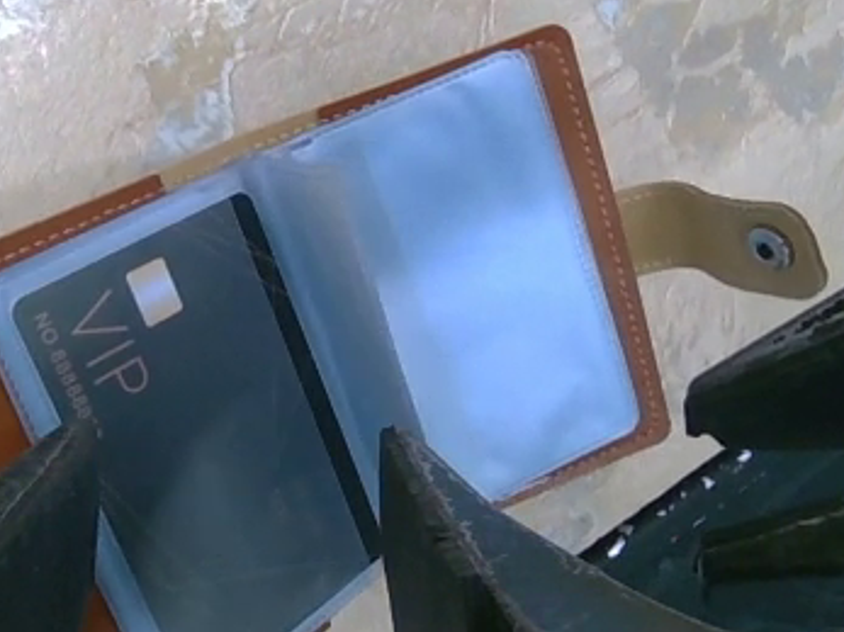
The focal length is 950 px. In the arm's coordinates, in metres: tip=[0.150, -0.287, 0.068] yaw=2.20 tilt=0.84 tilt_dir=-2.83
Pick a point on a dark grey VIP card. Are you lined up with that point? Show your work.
Dark grey VIP card: at (171, 343)
Where the gripper would land if lowered vertically: (189, 412)
Error right in the picture ≈ -0.003 m
Error up in the picture ≈ 0.012 m
Picture right, in the arm's axes = (cos(yaw), sin(yaw)) = (cos(2.20), sin(2.20)) = (-0.589, 0.808)
Picture up, in the arm's axes = (-sin(yaw), cos(yaw)) = (-0.808, -0.589)
Move = error right * picture right + error up * picture up = -0.003 * (-0.589, 0.808) + 0.012 * (-0.808, -0.589) = (-0.008, -0.009) m
New position = tip + move = (0.150, -0.287) + (-0.008, -0.009) = (0.142, -0.296) m
Distance to move = sqrt((-0.008)^2 + (-0.009)^2) = 0.012 m
Lined up (within 0.02 m)? 0.012 < 0.02, so yes
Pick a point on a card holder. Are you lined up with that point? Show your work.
Card holder: at (346, 178)
Where the gripper would land if lowered vertically: (189, 412)
Error right in the picture ≈ 0.035 m
Error up in the picture ≈ 0.045 m
Picture right, in the arm's axes = (cos(yaw), sin(yaw)) = (cos(2.20), sin(2.20)) = (-0.589, 0.808)
Picture up, in the arm's axes = (-sin(yaw), cos(yaw)) = (-0.808, -0.589)
Move = error right * picture right + error up * picture up = 0.035 * (-0.589, 0.808) + 0.045 * (-0.808, -0.589) = (-0.057, 0.002) m
New position = tip + move = (0.150, -0.287) + (-0.057, 0.002) = (0.093, -0.285) m
Distance to move = sqrt((-0.057)^2 + 0.002^2) = 0.057 m
Lined up (within 0.02 m)? 0.057 >= 0.02, so no
